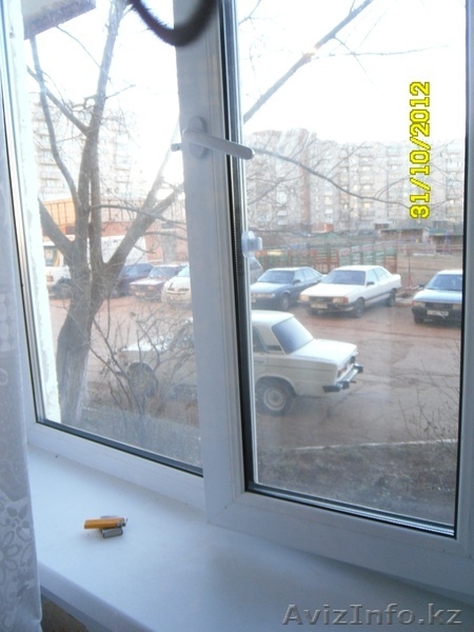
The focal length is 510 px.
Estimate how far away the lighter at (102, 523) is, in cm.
100.3
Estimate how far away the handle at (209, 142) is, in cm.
81.4
